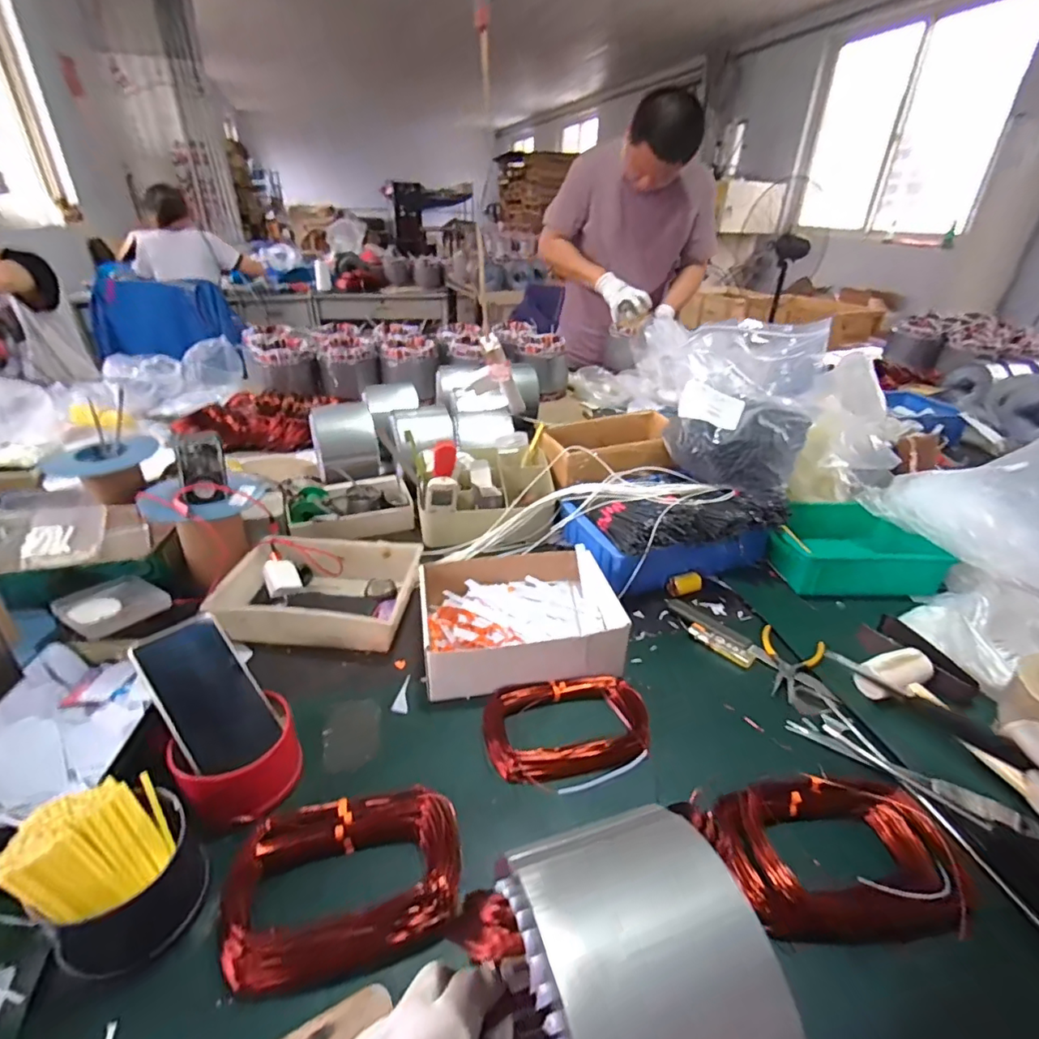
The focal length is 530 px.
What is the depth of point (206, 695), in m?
0.502
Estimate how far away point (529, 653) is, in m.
0.658
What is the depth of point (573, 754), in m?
0.559
